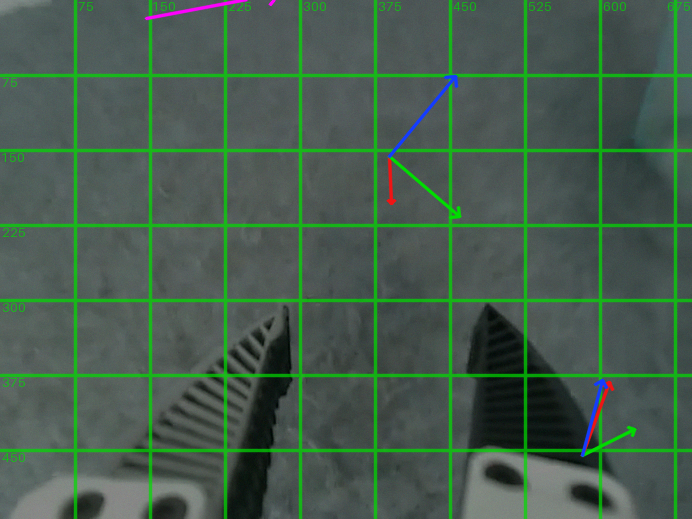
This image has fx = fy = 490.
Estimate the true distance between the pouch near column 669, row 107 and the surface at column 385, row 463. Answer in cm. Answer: I'd say 25.0 centimetres.
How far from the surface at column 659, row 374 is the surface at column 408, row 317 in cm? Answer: roughly 11.9 centimetres
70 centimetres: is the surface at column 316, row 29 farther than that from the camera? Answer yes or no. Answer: No.
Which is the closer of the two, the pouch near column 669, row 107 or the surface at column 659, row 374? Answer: Should be the surface at column 659, row 374.
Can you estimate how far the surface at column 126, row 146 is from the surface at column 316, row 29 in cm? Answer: I'd say 13.2 centimetres.
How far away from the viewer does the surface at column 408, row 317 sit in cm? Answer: The depth is 23.8 centimetres.
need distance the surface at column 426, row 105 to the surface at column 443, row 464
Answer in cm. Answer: Just about 19.0 centimetres.
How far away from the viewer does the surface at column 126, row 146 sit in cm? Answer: Roughly 27.3 centimetres.
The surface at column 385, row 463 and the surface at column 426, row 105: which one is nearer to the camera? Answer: The surface at column 385, row 463 is the nearer one.
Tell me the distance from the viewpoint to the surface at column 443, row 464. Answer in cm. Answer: It's roughly 21.6 centimetres from the lens.
